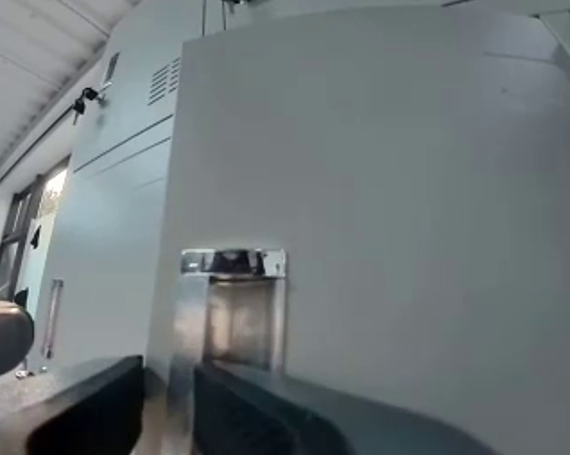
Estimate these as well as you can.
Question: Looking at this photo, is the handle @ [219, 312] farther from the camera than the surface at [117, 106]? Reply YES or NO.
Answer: NO

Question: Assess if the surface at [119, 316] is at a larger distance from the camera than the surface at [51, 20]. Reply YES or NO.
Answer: NO

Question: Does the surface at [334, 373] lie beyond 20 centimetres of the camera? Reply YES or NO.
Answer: NO

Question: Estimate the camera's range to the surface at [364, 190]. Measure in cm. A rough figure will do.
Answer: Somewhere near 12 centimetres.

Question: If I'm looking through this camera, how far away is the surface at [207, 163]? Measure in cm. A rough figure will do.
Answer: The camera is 12 centimetres from the surface at [207, 163].

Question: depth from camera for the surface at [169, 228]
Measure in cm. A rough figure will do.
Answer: It's roughly 11 centimetres from the lens.

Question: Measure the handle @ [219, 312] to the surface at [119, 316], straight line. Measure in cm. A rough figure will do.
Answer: About 16 centimetres, straight-line.

